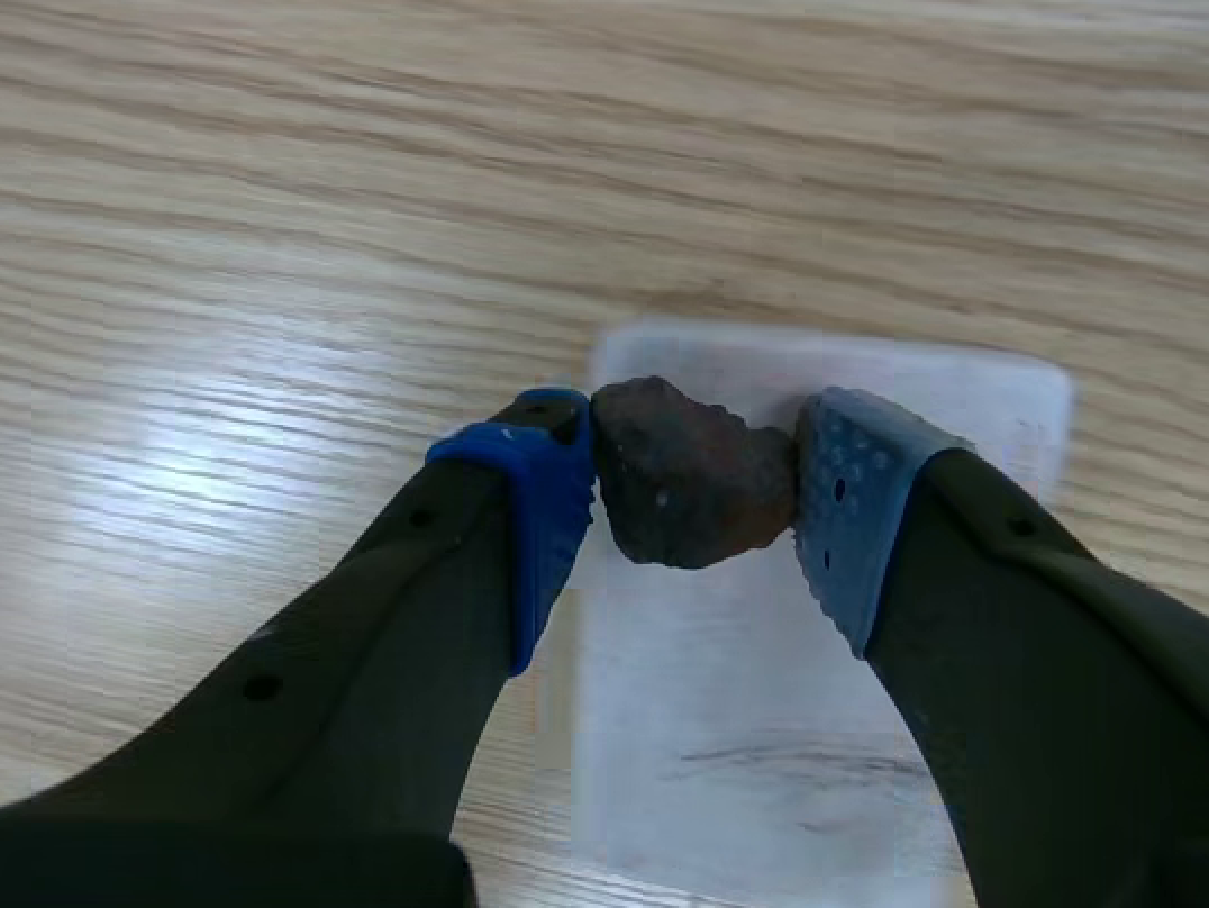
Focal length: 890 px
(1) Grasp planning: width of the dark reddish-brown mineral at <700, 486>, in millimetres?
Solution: 29 millimetres.
